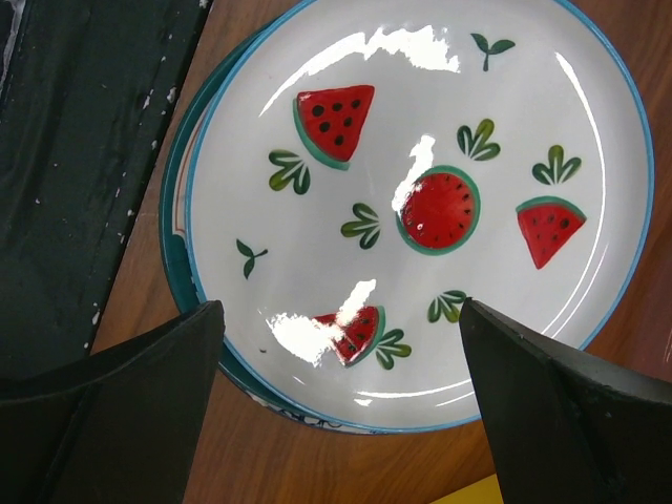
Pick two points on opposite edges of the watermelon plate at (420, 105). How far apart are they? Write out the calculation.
Physical size ≈ 21.5 cm
Edge pixels: (160, 216), (650, 216)
Size in pixels = 650 - 160 = 490 px
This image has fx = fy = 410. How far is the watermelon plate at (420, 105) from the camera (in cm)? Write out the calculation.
Distance from the camera = focal length × physical size / size in pixels = 410 × 21.5 / 490 = 18.0 cm
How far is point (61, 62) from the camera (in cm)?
17.0
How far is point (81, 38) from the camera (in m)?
0.169
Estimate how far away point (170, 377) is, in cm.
10.4
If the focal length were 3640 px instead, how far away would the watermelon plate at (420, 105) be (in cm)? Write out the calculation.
Distance from the camera = focal length × physical size / size in pixels = 3640 × 21.5 / 490 = 159.7 cm
